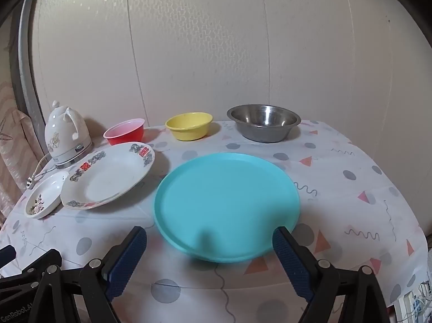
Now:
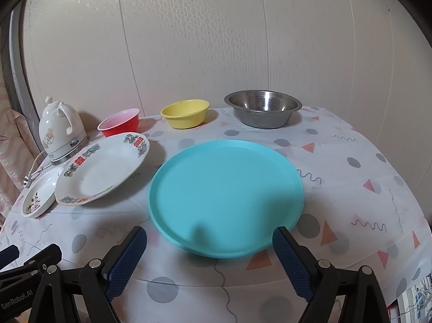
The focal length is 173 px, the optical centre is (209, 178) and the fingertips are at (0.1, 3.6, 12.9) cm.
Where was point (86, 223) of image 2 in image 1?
[91, 227]
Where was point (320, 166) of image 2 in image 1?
[316, 178]
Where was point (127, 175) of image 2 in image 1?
[133, 184]
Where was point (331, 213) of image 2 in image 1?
[326, 223]
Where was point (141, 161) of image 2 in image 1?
[147, 171]
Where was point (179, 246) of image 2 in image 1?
[182, 251]
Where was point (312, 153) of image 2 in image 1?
[309, 166]
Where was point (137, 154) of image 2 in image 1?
[143, 164]
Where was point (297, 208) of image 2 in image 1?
[293, 218]
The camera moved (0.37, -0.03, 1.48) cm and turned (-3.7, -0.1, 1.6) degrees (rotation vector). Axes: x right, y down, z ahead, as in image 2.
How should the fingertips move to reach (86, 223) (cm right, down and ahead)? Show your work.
Same point in image 1: (91, 227)
Lens distortion: too large to triangulate
Estimated depth ~ 19.6 cm
Right of the camera ~ -17.7 cm
Down from the camera ~ 6.5 cm
Offset = (right, down, depth) - fingertips = (-17.7, 6.5, 19.6) - (0.1, 3.6, 12.9) = (-17.8, 2.9, 6.7) cm
Would the fingertips close on that exact spot? no
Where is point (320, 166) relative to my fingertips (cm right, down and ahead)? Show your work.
Same point in image 1: (316, 178)
Lens distortion: too large to triangulate
Estimated depth ~ 23.4 cm
Right of the camera ~ 17.7 cm
Down from the camera ~ -2.0 cm
Offset = (right, down, depth) - fingertips = (17.7, -2.0, 23.4) - (0.1, 3.6, 12.9) = (17.6, -5.6, 10.5) cm
Would the fingertips close on that exact spot? no
